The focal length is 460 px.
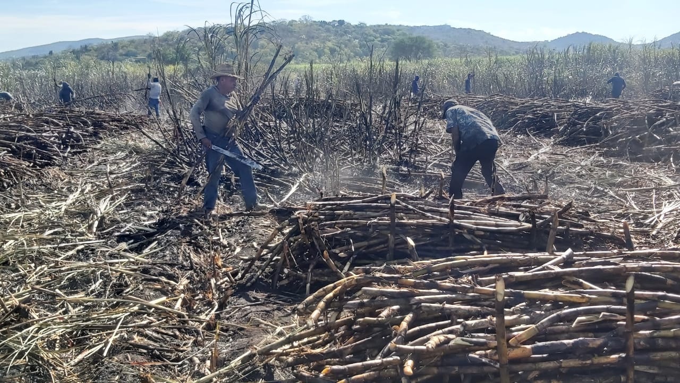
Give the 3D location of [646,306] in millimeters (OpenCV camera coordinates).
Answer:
(1397, 521, 2088)

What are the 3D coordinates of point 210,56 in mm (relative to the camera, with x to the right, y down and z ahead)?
(-1719, -1790, 6094)

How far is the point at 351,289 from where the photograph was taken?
9.53 feet

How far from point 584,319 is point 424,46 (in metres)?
56.2

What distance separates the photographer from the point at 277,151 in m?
6.96

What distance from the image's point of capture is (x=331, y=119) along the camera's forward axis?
666cm

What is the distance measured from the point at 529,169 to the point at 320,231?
17.1 ft

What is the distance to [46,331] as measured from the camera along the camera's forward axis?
2.49 m

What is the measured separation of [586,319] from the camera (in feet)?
6.61

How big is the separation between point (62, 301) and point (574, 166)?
7.37 m

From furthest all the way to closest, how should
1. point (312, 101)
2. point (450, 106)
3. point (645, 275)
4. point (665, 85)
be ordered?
point (665, 85) > point (312, 101) > point (450, 106) > point (645, 275)

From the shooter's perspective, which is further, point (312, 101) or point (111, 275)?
point (312, 101)

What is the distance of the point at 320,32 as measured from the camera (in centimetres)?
7019

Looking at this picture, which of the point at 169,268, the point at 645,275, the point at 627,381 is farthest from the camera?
the point at 169,268

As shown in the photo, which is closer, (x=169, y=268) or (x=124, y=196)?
(x=169, y=268)

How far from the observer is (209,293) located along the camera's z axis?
3377 mm

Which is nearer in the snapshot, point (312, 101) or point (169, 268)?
point (169, 268)

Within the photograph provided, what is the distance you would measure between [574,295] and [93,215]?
14.4ft

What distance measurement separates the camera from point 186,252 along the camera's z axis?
408cm

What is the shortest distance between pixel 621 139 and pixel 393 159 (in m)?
4.39

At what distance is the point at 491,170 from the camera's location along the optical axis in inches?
208

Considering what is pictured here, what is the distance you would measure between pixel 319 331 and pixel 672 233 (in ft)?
11.1

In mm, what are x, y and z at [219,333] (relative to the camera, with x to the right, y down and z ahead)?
(-788, 930, 3002)
